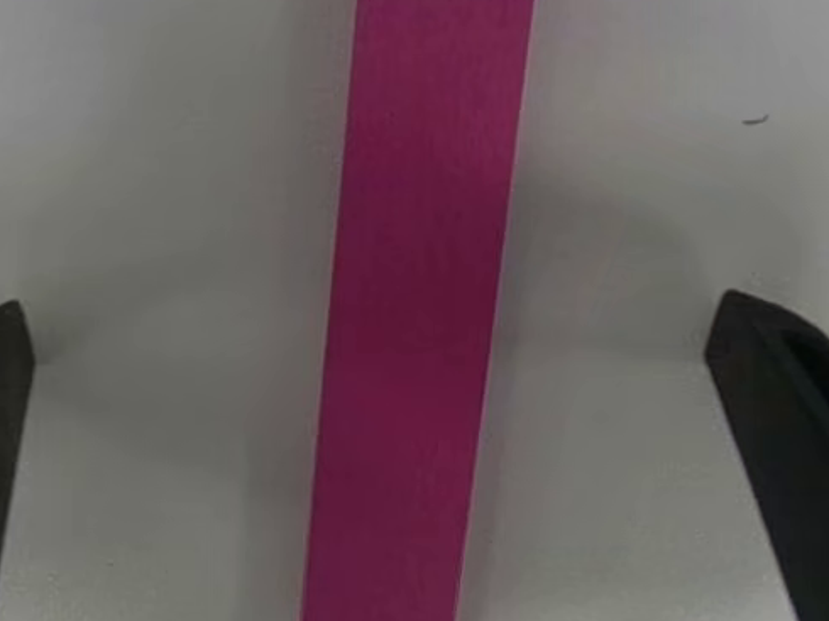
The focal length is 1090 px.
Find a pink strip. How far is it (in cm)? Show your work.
Position in the image: (405, 456)
Edge pixels: (332, 281), (495, 300)
Apparent size = √((495 - 332)² + (300 - 281)²) = 164 px
True size ≈ 1.7 cm
Distance = focal length · true size / apparent size = 1090 · 1.7 / 164 = 11.3 cm
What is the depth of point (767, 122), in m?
0.120
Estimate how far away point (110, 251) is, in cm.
12.6
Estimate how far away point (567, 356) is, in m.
0.127
